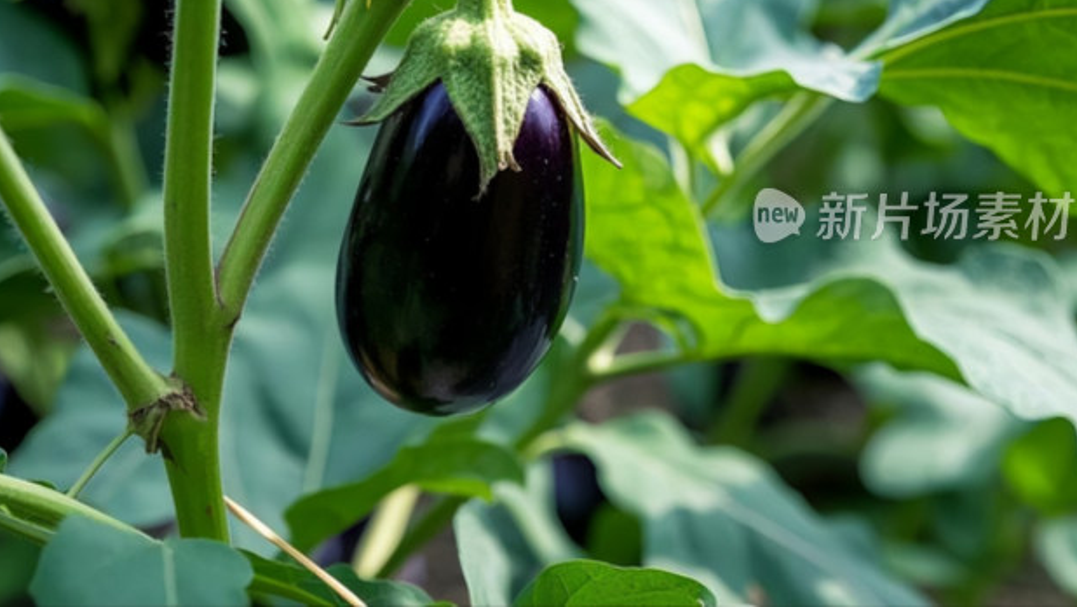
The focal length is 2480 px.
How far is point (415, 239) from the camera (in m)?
0.791
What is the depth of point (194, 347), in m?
0.798
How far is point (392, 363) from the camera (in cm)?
81.0
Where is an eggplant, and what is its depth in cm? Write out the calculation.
Pixel: (459, 257)
Endpoints: (413, 410), (535, 89)
Span in the image = sqrt((535 - 413)^2 + (410 - 89)^2) = 343 px
Actual span ≈ 11.0 cm
Distance = focal length * actual span / span in the image = 2480 * 11.0 / 343 = 79.5 cm
